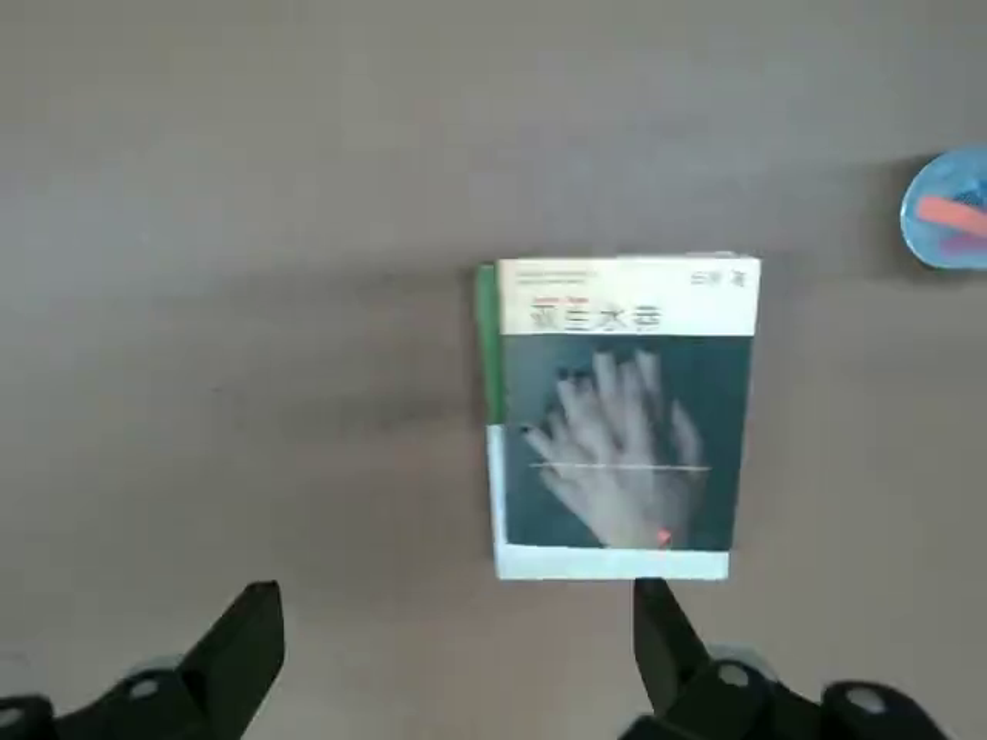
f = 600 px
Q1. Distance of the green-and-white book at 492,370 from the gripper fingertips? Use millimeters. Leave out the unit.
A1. 279

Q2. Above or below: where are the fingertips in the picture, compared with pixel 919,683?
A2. above

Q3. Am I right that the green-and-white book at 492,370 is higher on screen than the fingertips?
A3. yes

